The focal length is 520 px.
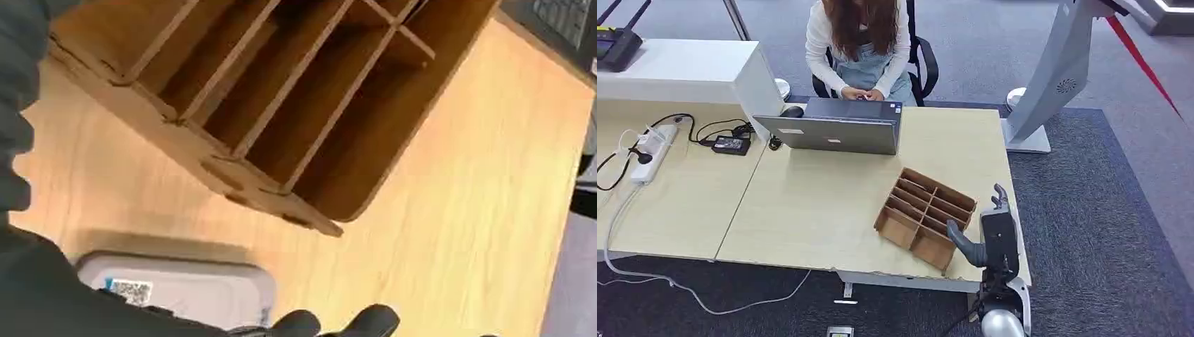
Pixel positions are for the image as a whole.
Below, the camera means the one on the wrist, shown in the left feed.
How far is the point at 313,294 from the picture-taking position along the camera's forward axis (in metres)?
0.391

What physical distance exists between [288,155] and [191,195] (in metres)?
0.107

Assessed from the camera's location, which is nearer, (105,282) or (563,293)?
(105,282)

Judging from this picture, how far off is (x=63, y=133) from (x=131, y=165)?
0.127ft

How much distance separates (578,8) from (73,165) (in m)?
0.502

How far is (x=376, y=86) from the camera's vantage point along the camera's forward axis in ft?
0.941

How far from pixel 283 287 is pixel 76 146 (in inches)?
6.64

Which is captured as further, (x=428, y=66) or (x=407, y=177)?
(x=407, y=177)

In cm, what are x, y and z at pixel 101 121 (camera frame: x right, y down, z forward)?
(-10.8, -2.5, 29.8)

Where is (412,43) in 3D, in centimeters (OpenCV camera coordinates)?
(5.8, -6.3, 26.3)

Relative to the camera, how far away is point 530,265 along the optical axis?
1.844ft

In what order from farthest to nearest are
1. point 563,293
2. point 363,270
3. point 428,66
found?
point 563,293 > point 363,270 > point 428,66

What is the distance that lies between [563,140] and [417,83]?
1.266ft

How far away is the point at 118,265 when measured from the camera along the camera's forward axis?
0.949 ft

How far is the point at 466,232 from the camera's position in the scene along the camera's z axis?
490 millimetres

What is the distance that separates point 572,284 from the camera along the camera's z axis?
77.50 inches

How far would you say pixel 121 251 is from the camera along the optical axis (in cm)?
30.9

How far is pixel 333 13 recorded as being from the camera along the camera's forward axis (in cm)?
25.5

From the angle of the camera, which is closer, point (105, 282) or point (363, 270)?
point (105, 282)

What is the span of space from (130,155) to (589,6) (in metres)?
0.496

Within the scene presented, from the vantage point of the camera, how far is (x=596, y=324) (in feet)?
6.923

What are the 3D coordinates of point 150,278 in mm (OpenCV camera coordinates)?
(-82, 61, 292)

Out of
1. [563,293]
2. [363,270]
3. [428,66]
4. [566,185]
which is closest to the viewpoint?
[428,66]
